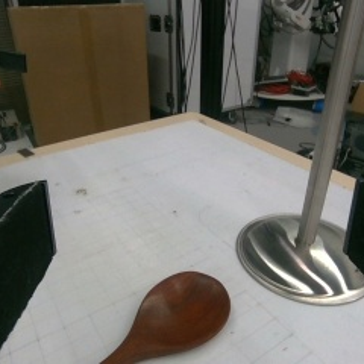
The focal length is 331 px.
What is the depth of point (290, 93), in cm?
287.1
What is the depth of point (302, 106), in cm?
288.2
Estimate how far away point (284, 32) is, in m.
2.956
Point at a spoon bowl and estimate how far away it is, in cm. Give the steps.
Location: (181, 311)
Endpoints: (123, 341), (227, 290)
Size in pixels = √((227 - 123)² + (341 - 290)²) = 116 px
True size ≈ 10.3 cm
Distance = focal length × true size / size in pixels = 331 × 10.3 / 116 = 29.4 cm
